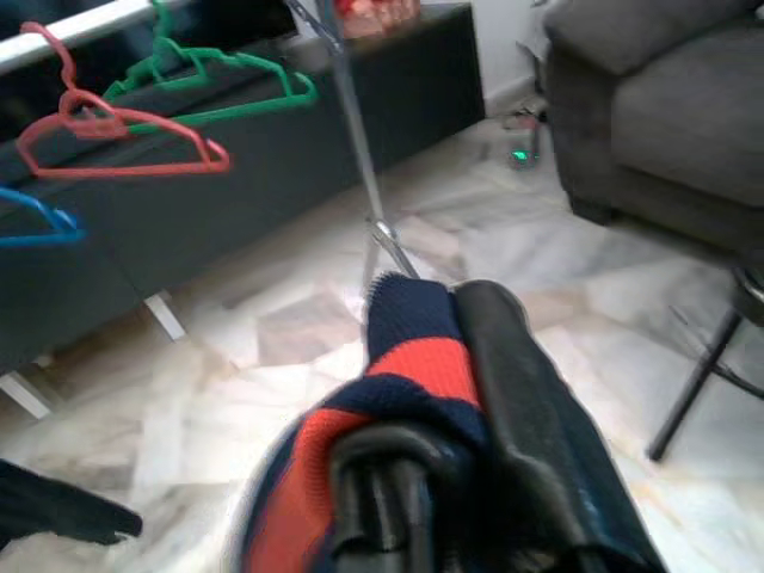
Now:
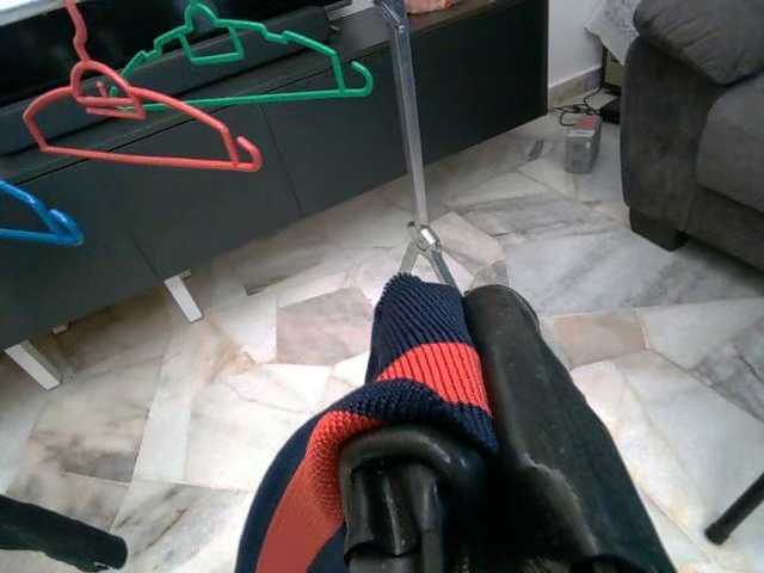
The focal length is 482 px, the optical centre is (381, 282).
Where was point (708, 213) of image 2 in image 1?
[628, 187]
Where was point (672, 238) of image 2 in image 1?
[607, 215]
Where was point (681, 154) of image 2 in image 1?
[598, 139]
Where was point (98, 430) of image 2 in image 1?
[95, 448]
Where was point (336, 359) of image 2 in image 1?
[314, 357]
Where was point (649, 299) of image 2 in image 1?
[590, 269]
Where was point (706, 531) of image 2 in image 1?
[648, 452]
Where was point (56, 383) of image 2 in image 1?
[48, 412]
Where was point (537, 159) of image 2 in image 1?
[484, 161]
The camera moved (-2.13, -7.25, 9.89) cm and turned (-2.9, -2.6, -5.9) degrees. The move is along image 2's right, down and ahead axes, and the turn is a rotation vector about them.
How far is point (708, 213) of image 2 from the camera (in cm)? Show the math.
Match in image 1: (628, 187)
Lens distortion: small
Corrected for the turn = (628, 187) rotated by (2.9, 2.6, 5.9) degrees = (669, 187)
Parallax in x = 669 - 708 = -39 px
Pixels from centre = 669 - 381 = 288 px
Depth = (focal length × move right - pixels from centre × move ahead) / parallax = (482 × (-2.13) - 288 × 9.89) / (-39) = (-1026.66 - 2848.32) / (-39) = -3874.98 / (-39) = 99.4 cm
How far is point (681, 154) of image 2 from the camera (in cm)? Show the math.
Match in image 1: (598, 139)
Lens distortion: small
Corrected for the turn = (598, 139) rotated by (2.9, 2.6, 5.9) degrees = (644, 134)
Parallax in x = 644 - 681 = -37 px
Pixels from centre = 644 - 381 = 263 px
Depth = (focal length × move right - pixels from centre × move ahead) / parallax = (482 × (-2.13) - 263 × 9.89) / (-37) = (-1026.66 - 2601.07) / (-37) = -3627.73 / (-37) = 98.0 cm
